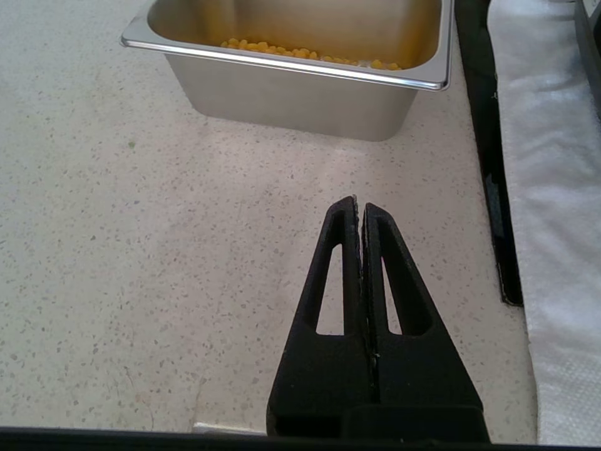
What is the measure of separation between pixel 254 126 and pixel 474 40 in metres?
0.29

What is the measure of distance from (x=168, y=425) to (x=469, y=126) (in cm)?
37.1

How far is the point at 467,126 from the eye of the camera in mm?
405

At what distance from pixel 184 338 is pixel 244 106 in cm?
20.8

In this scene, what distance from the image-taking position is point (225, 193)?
355mm

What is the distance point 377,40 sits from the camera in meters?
0.41

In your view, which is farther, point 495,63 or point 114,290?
point 495,63

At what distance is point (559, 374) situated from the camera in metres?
0.27

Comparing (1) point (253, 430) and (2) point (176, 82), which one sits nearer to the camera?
(1) point (253, 430)

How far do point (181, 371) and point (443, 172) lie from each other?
275mm

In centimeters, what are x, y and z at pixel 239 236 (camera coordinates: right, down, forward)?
(-4.9, 0.9, 33.2)

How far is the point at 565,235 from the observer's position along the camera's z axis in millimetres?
322

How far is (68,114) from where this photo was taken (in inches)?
16.02

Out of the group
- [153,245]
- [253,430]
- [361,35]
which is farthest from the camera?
[361,35]

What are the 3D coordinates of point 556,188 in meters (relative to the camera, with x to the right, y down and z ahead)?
(0.223, -0.032, 0.346)

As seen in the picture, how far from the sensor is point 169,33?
13.80 inches

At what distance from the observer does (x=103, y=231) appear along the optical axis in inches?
13.17

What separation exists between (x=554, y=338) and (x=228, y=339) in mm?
230

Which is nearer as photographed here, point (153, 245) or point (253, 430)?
point (253, 430)

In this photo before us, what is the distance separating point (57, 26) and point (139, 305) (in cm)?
38.2

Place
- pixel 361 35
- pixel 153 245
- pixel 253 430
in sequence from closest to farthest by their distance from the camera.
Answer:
pixel 253 430
pixel 153 245
pixel 361 35

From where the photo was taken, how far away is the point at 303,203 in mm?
350

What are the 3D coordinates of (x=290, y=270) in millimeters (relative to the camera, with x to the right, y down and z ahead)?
(-8, 35, 316)
